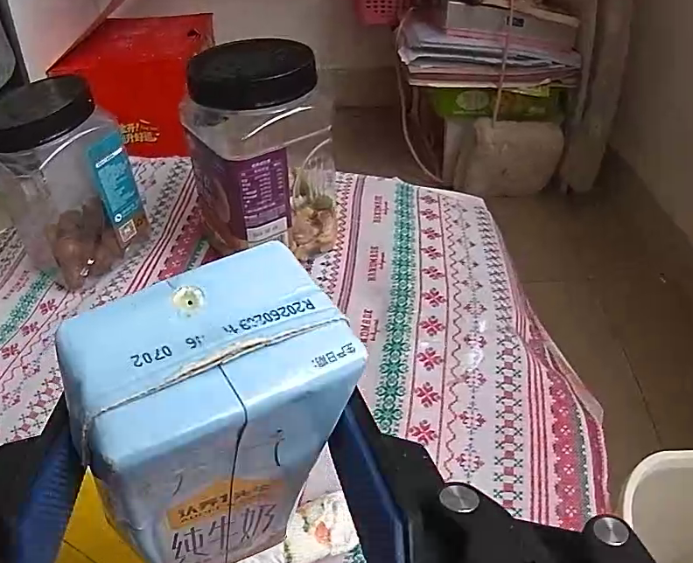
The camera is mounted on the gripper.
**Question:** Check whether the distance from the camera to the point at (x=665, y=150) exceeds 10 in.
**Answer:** Yes.

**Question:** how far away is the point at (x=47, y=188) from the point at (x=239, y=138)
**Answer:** 151 mm.

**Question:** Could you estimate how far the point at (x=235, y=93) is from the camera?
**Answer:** 329 mm.

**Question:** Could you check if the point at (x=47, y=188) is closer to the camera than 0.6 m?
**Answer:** Yes.

